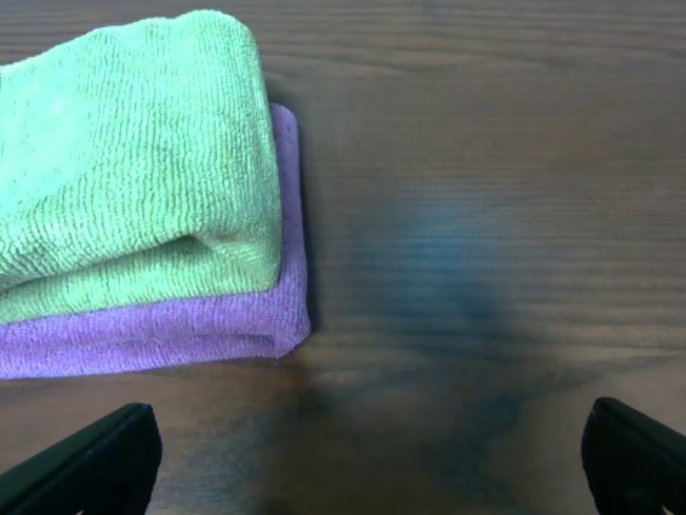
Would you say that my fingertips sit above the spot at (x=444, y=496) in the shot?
Yes.
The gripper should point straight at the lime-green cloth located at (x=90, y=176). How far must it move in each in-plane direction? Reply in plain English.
About 7.9 cm to the left and 3.4 cm up.
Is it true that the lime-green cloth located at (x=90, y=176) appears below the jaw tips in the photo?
No.
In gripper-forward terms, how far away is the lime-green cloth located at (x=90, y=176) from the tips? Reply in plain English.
6.1 cm more.
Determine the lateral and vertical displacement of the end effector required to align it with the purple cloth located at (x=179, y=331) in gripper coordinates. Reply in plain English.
The in-plane displacement from the gripper axis to the purple cloth located at (x=179, y=331) amounts to 6.6 cm to the left and 2.6 cm down.
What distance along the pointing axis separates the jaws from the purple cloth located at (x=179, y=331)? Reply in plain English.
6.9 cm or so.
